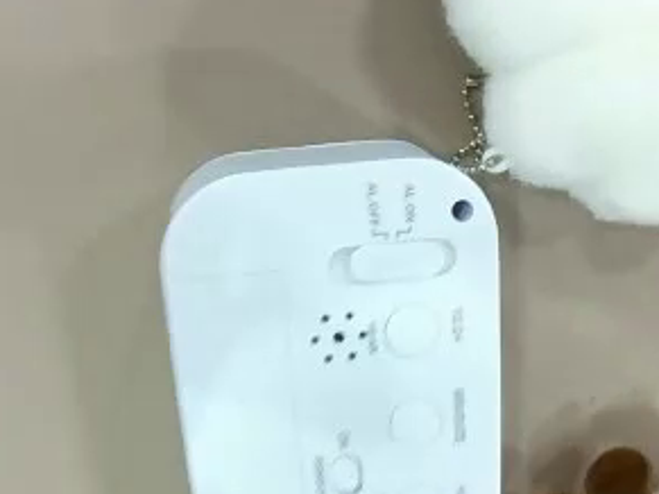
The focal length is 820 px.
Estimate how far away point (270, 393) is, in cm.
16.8
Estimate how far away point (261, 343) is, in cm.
16.5
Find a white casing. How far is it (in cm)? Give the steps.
Position in the image: (331, 288)
Endpoints: (183, 442), (499, 413)
Span in the image = √((499 - 183)² + (442 - 413)²) = 317 px
Actual span ≈ 6.8 cm
Distance = focal length · actual span / span in the image = 820 · 6.8 / 317 = 17.6 cm
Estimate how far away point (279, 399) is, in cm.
16.8
